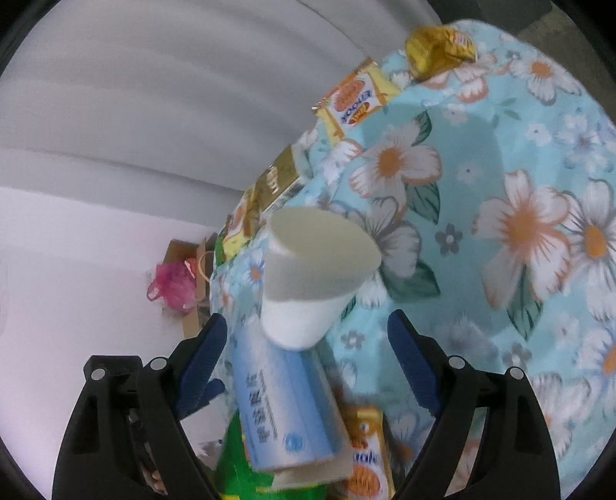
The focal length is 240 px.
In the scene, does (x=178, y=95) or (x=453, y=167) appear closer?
(x=453, y=167)

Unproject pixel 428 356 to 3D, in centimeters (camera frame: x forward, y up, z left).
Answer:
(7.2, -3.8, -4.5)

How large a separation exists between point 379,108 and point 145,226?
1.068m

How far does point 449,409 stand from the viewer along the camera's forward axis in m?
0.048

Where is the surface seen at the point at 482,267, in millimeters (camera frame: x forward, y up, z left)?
(101, -7, -94)

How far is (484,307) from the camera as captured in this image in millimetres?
98

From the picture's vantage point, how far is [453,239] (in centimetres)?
11.5

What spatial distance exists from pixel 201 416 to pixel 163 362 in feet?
4.631

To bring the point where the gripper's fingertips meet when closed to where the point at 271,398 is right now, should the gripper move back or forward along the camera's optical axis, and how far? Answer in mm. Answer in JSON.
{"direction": "forward", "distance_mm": 23}

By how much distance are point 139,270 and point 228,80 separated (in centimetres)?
108.2

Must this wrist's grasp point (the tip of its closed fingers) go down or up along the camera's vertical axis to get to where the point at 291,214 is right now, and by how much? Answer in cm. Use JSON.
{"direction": "up", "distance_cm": 6.0}

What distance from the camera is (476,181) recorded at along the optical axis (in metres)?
0.106

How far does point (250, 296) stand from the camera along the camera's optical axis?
0.286m

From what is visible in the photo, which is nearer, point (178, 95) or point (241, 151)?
point (178, 95)

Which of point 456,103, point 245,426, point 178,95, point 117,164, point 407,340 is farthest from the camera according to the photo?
point 117,164

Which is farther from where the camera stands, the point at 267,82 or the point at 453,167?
the point at 267,82

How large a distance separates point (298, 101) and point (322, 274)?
0.867 meters

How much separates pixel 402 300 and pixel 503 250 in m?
0.069

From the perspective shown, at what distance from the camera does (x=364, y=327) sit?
6.13 inches

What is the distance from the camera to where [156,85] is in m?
0.547

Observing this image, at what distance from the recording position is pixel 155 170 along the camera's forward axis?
88.4cm

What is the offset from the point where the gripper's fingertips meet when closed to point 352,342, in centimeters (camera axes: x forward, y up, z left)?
(3.3, -2.8, -3.3)

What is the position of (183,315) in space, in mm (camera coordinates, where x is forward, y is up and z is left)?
(1207, -358, 708)

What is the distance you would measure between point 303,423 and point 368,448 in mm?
51

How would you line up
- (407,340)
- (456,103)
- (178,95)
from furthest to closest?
1. (178,95)
2. (456,103)
3. (407,340)

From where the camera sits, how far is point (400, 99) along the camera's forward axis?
0.140 metres

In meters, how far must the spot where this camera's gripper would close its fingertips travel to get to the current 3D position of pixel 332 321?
0.034
